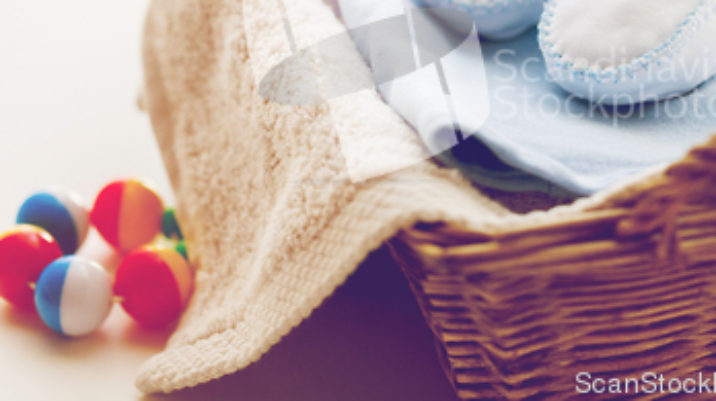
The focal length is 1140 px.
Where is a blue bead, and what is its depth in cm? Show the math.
Position in the image: (52, 293)
Opposite edges: (50, 327), (58, 260)
Size in the image = √((58 − 50)² + (327 − 260)²) = 67 px
Physical size ≈ 2.6 cm
Depth = focal length × physical size / size in the image = 1140 × 2.6 / 67 = 44.2 cm
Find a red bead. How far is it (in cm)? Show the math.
Position in the image: (19, 264)
Opposite edges: (5, 299), (36, 227)
Size in the image = √((36 − 5)² + (299 − 227)²) = 78 px
Physical size ≈ 3.1 cm
Depth = focal length × physical size / size in the image = 1140 × 3.1 / 78 = 45.3 cm
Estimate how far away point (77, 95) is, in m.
0.621
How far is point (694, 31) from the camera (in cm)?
42.0
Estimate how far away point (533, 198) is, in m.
0.389
